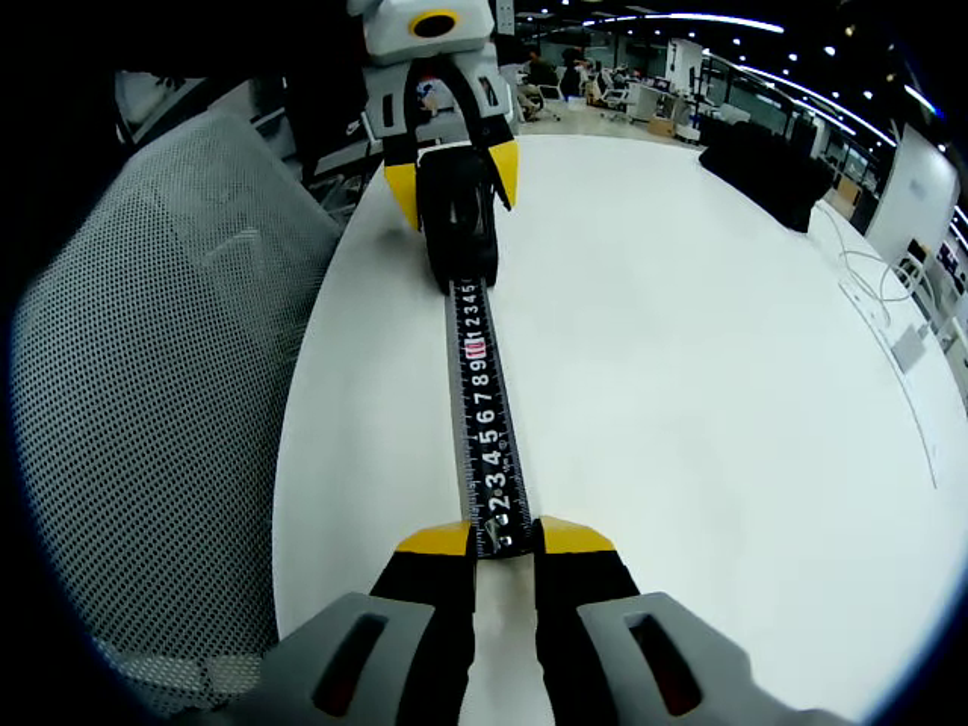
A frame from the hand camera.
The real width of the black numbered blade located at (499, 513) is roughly 23 mm.
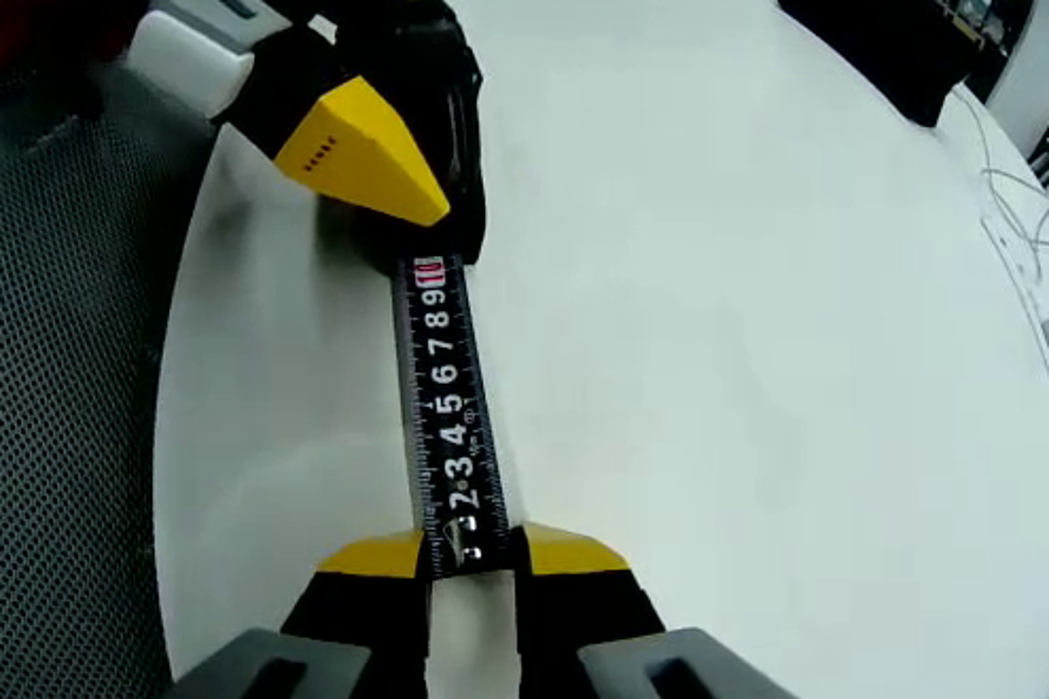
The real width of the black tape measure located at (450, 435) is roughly 23 mm.
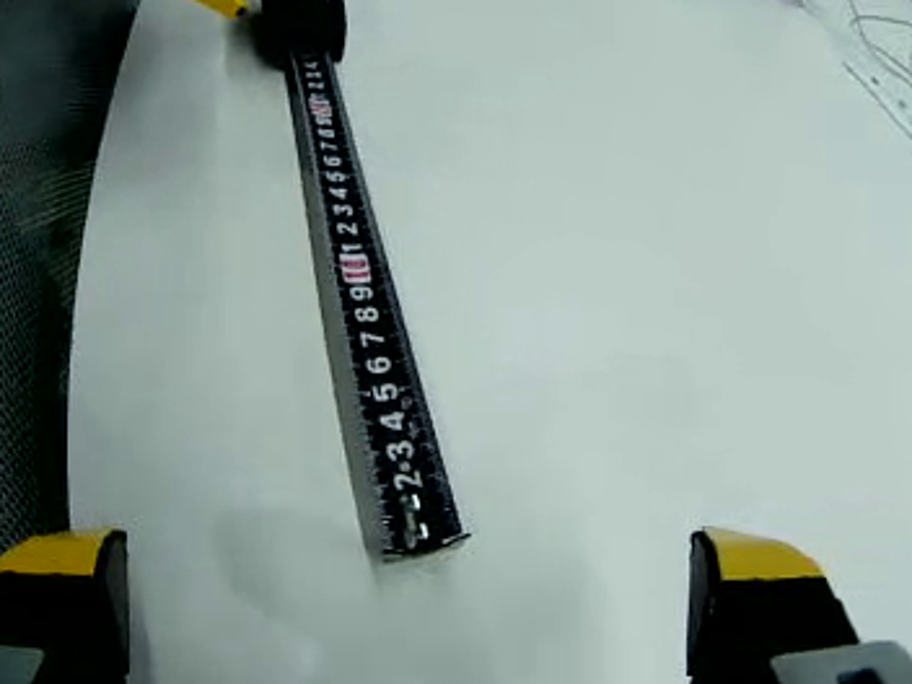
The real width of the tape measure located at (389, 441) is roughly 26 mm.
